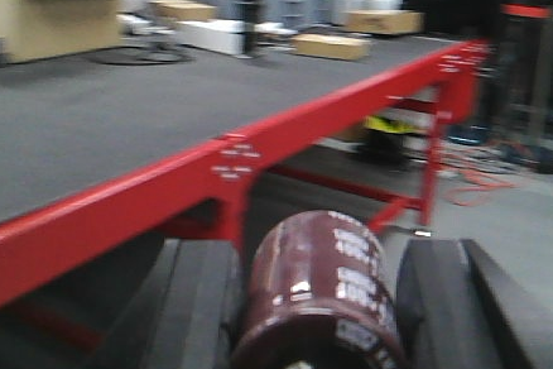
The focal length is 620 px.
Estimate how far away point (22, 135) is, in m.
1.117
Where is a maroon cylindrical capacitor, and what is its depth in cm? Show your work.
Pixel: (326, 300)
Opposite edges: (240, 324), (395, 324)
Size in pixels = 395 - 240 = 155 px
Physical size ≈ 2.5 cm
Distance from the camera = focal length × physical size / size in pixels = 620 × 2.5 / 155 = 10.0 cm
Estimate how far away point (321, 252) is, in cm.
11.6
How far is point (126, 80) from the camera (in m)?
1.604
